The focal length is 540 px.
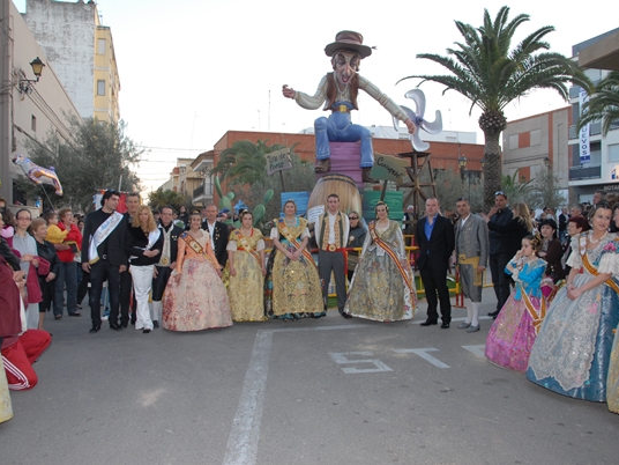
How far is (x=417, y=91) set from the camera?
13.4 metres

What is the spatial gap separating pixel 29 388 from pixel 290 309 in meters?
3.89

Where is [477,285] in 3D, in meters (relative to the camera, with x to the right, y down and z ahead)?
(2.32, 0.73, 7.44)

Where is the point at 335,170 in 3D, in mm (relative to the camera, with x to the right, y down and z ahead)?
(600, -1425, 12439)

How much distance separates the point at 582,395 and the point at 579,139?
139ft

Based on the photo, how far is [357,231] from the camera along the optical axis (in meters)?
10.3

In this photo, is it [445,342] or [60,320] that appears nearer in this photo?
[445,342]

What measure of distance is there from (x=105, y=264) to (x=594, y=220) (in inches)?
235

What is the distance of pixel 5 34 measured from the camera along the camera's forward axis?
16.5 m

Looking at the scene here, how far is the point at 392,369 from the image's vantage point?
5.46 m

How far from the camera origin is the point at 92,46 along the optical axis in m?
40.0

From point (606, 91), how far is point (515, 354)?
18.4 metres

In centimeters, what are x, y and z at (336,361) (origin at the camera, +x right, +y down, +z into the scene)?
(29, 138, 578)

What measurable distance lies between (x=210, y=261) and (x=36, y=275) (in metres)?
2.25

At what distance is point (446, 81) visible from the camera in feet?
58.8

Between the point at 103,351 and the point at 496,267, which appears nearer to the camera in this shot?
the point at 103,351

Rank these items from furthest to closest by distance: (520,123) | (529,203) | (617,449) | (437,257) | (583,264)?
(520,123) > (529,203) > (437,257) > (583,264) > (617,449)

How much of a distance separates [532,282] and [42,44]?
41.5 meters

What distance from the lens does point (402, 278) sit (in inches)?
313

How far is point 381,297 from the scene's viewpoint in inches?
311

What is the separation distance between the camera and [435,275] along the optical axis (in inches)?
303

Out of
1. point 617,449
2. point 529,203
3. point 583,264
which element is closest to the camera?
point 617,449

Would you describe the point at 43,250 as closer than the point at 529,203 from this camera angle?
Yes
